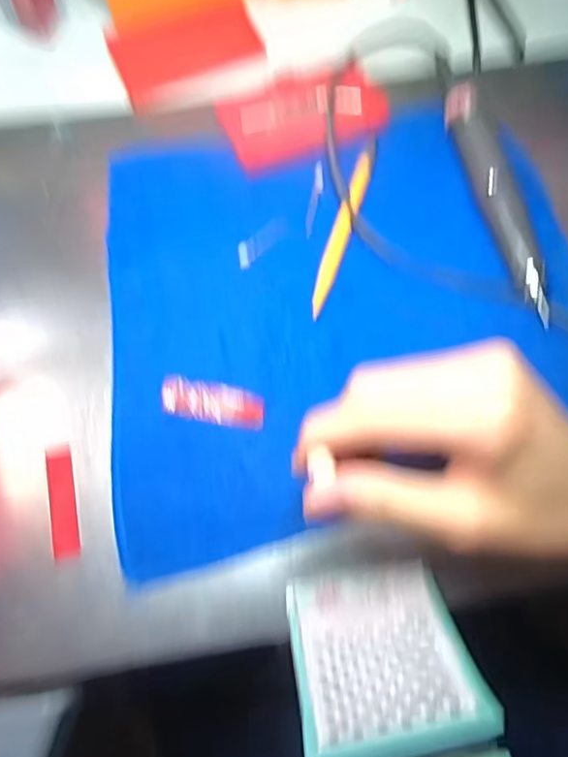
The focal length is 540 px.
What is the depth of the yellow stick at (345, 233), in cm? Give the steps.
Edge pixels: (370, 149), (311, 316)
Real size ≈ 11.2 cm
Apparent size = sqrt((370 - 311)^2 + (316 - 149)^2) = 177 px
Distance from the camera = focal length * real size / apparent size = 540 * 11.2 / 177 = 34.2 cm
